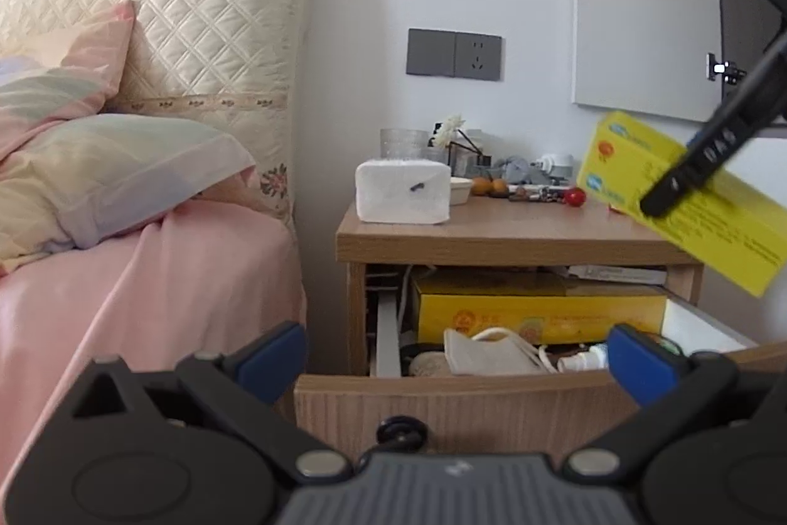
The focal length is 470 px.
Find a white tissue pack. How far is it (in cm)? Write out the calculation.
Pixel: (411, 193)
Opposite edges: (356, 192), (450, 192)
Span in the image = 450 - 356 = 94 px
True span: about 8.8 cm
Distance from the camera = focal length * true span / span in the image = 470 * 8.8 / 94 = 44.0 cm
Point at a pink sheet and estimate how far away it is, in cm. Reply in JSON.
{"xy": [206, 277], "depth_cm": 35.5}
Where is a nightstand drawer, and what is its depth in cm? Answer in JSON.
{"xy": [471, 414], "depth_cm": 19.7}
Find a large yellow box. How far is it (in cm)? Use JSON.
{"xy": [725, 223], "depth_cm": 25.2}
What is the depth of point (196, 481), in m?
0.049
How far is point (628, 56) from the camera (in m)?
0.832
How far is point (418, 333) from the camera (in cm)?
40.8
